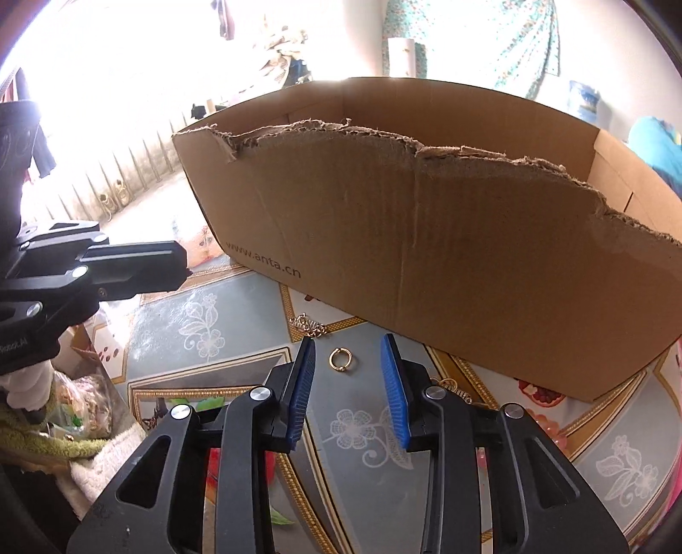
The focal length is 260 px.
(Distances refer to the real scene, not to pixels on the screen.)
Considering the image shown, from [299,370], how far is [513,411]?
76 millimetres

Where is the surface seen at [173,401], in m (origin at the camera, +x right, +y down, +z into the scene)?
(-0.124, 0.086, 0.141)

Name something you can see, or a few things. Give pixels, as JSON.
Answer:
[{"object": "tablecloth", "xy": [238, 323]}, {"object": "gold ring", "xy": [339, 361]}, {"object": "cardboard box", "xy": [425, 221]}]

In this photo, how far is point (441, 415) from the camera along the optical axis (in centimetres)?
6.7

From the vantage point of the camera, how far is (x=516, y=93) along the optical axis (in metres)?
1.20

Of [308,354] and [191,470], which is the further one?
[308,354]

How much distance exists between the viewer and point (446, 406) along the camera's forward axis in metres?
0.07

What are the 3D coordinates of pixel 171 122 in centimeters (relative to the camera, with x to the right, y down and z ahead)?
(-149.3, -134.1, 153.4)

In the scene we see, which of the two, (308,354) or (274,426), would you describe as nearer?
(274,426)

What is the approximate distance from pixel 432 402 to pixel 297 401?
0.143 ft

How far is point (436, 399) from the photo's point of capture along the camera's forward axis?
0.07 m

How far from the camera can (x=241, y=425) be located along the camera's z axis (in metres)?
0.06

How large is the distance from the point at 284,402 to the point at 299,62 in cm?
211.0

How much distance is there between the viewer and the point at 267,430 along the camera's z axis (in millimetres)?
64

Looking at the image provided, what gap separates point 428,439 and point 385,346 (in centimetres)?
5.2

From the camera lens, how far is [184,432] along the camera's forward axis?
0.06 metres

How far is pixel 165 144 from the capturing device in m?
1.61

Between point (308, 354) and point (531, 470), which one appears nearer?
point (531, 470)
